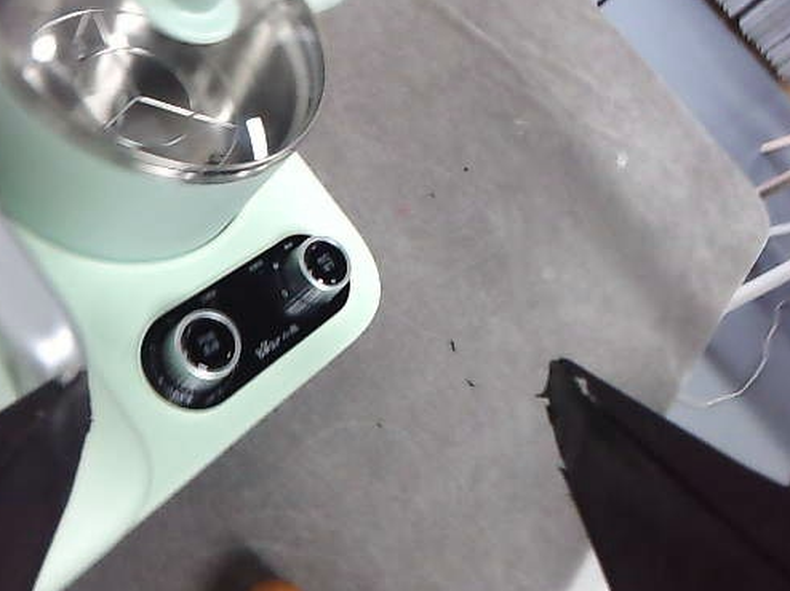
the knob seen at x=203, y=345 width (real) - 3.7 cm.
depth of the knob seen at x=203, y=345 - 33.4 cm.
the lid seen at x=203, y=19 z-depth - 30.4 cm.
